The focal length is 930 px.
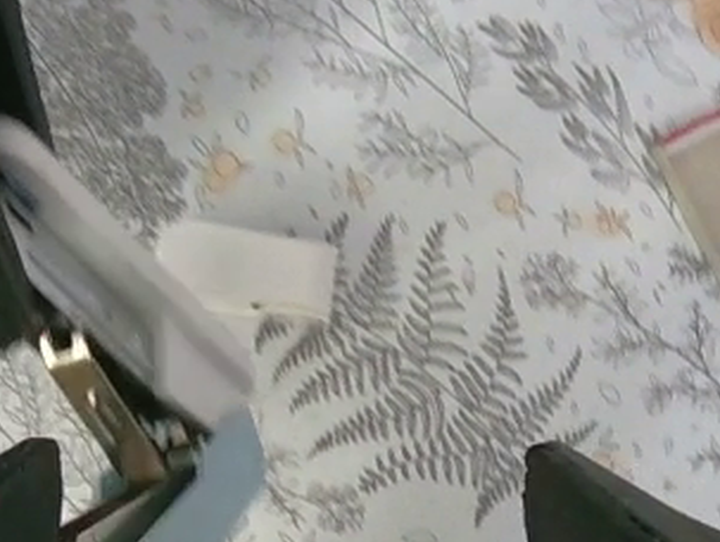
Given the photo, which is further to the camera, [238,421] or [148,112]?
[148,112]

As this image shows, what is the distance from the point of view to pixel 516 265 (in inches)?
14.35

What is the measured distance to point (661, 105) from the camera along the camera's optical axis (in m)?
0.387

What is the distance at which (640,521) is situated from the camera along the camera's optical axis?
0.106 m

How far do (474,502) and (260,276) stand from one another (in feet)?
0.387

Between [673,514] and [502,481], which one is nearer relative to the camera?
[673,514]

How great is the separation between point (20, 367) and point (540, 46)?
0.236m

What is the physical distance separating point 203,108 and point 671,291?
0.195 m

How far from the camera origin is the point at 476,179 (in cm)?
36.8

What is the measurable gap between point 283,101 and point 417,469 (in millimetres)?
148

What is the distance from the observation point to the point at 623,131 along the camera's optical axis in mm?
382

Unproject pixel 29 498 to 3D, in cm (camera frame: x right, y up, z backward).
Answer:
(-4.7, -3.2, -12.6)

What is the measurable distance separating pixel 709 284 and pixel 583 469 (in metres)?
0.272

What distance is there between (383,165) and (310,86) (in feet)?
0.136

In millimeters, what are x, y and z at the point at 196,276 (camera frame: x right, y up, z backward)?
(-54, -2, -305)

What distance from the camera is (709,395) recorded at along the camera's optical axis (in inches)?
14.46

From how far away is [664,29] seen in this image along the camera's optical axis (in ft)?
1.291

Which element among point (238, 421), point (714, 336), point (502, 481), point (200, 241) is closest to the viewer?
point (238, 421)

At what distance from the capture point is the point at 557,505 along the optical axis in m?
0.129

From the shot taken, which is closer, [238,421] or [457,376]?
[238,421]

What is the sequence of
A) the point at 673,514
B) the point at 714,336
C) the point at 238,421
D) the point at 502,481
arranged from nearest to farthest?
the point at 673,514 < the point at 238,421 < the point at 502,481 < the point at 714,336

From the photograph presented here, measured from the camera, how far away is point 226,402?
0.213 m

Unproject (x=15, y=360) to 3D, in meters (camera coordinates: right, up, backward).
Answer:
(-0.124, -0.032, -0.327)
